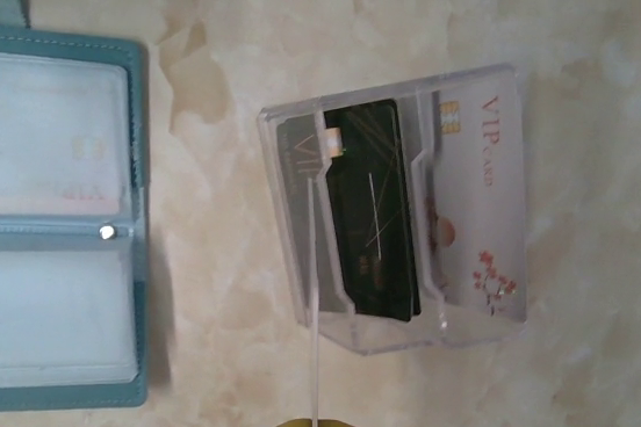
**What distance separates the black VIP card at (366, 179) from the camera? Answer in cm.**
17.7 centimeters

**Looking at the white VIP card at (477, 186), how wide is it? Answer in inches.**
1.4 inches

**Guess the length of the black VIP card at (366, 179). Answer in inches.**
3.3 inches

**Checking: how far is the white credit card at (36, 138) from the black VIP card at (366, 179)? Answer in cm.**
13.1 centimeters

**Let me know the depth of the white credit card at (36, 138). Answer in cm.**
17.9 centimeters

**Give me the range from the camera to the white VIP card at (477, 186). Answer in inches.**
6.7 inches

